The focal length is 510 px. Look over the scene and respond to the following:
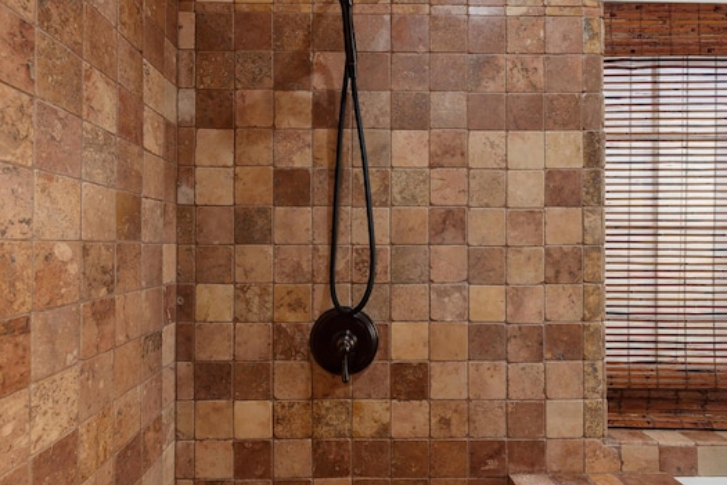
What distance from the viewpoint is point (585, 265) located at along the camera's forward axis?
125cm

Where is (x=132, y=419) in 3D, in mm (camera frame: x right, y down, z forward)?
(-450, 343, 981)

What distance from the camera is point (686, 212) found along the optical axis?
1.35m

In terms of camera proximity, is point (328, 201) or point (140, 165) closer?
point (140, 165)

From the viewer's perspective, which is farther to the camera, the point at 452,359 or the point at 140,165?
the point at 452,359

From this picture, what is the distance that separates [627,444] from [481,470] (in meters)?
0.36

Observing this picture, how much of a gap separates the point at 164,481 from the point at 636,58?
1551mm

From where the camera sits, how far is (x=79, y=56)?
78 cm

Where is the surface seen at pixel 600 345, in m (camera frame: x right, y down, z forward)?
(0.57, 0.25, 1.25)

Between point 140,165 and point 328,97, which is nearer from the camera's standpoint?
point 140,165

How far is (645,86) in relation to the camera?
4.43 ft

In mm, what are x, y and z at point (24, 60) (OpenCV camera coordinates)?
(-438, -235, 645)

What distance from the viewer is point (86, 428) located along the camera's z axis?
31.8 inches

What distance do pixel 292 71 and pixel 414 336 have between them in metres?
0.70

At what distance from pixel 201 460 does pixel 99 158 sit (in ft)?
2.49

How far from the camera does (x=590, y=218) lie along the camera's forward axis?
1.25 m

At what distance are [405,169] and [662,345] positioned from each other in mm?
818

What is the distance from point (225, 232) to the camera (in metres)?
1.21

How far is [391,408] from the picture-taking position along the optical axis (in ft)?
4.03

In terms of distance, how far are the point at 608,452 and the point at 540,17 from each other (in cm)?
106

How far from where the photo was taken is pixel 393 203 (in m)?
1.23
